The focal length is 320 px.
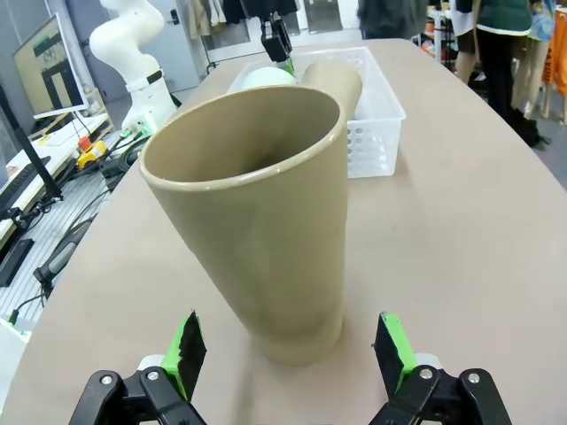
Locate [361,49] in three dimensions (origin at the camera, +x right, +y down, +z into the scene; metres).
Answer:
(0.127, -0.290, 0.467)

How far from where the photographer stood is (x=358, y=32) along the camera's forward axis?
3362 mm

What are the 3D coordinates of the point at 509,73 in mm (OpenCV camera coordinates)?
(1325, -895, 1414)

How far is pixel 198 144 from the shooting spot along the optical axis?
0.491 ft

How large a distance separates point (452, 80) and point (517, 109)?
180.7 centimetres

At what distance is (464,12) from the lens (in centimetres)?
144.3

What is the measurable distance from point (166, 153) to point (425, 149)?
0.33 meters

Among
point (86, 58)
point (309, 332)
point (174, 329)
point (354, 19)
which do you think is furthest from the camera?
point (86, 58)

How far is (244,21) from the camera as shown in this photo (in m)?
3.34

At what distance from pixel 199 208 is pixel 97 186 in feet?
2.71

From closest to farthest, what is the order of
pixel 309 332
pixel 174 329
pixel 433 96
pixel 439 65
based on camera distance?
pixel 309 332 < pixel 174 329 < pixel 433 96 < pixel 439 65

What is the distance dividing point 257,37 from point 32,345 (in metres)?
4.04

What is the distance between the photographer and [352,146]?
311 mm

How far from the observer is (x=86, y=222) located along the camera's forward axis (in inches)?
22.34

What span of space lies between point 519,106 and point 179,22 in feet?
11.58

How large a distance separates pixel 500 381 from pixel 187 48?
4.08 meters

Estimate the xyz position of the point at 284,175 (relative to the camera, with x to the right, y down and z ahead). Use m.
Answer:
(0.000, -0.015, 0.097)

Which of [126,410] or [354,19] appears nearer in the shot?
[126,410]

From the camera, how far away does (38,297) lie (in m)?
0.47

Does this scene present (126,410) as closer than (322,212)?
Yes

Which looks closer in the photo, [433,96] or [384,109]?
[384,109]

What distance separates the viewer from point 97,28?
2.043ft

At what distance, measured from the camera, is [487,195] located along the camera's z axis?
0.29 metres
